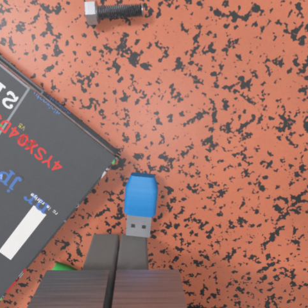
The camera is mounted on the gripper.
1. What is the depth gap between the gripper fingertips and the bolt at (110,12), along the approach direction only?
0.7 cm
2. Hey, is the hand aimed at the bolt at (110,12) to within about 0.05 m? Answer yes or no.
no
